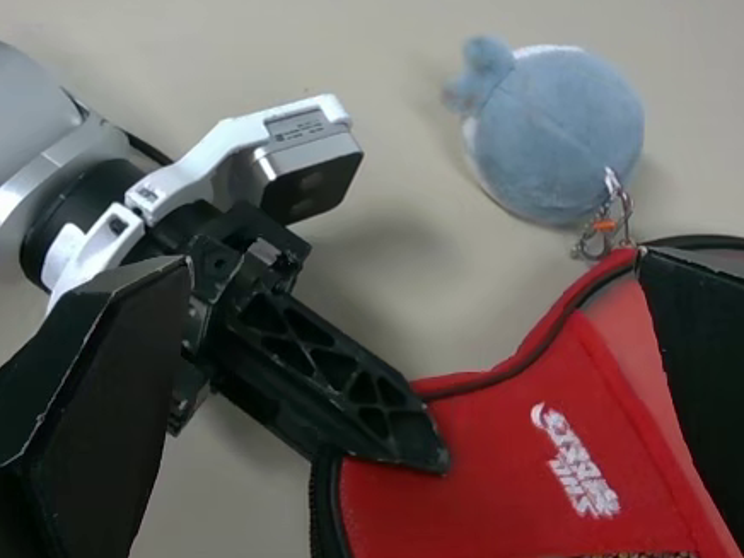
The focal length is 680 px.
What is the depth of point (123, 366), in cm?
7.4
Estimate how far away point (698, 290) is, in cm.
8.5
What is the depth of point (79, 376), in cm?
6.5
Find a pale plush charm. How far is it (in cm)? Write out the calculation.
Location: (548, 133)
Edge pixels: (464, 126), (642, 147)
Size in pixels = sqrt((642 - 464)^2 + (147 - 126)^2) = 179 px
Physical size: about 7.4 cm
Depth = focal length * physical size / size in pixels = 680 * 7.4 / 179 = 28.1 cm
